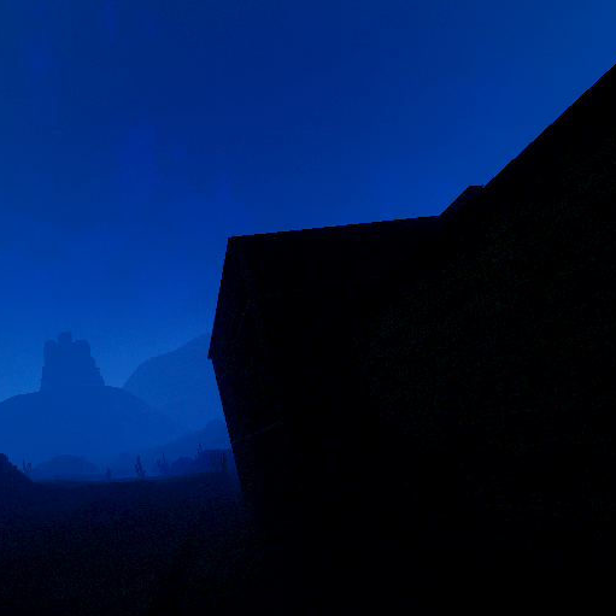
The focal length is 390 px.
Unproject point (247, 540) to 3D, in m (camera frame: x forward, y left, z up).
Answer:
(19.70, 3.09, -12.01)

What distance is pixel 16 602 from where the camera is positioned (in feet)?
48.1

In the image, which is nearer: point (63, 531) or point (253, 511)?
point (253, 511)

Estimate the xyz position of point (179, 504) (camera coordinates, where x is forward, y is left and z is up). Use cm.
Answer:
(3564, 1188, -1818)

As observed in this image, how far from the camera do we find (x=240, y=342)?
15845 mm

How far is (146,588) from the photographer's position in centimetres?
1723

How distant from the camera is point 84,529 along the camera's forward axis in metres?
26.6

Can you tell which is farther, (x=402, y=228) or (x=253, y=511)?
(x=253, y=511)

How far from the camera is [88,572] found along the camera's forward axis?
18800 mm

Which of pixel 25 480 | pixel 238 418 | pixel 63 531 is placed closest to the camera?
pixel 238 418

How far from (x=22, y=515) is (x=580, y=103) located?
46878mm

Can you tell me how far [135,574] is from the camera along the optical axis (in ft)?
64.6

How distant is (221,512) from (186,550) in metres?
12.3

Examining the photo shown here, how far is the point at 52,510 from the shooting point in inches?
1446

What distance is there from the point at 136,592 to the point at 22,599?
168 inches

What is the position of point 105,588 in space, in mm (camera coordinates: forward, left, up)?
(17168, 8986, -12503)

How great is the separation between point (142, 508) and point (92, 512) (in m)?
4.27

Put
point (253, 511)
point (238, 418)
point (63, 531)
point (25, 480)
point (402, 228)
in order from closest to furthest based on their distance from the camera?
point (402, 228) → point (238, 418) → point (253, 511) → point (63, 531) → point (25, 480)

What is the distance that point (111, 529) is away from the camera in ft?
86.8

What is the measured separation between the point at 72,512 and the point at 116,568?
20491 millimetres

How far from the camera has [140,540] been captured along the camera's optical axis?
81.4 feet

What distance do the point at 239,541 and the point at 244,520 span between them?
6794mm
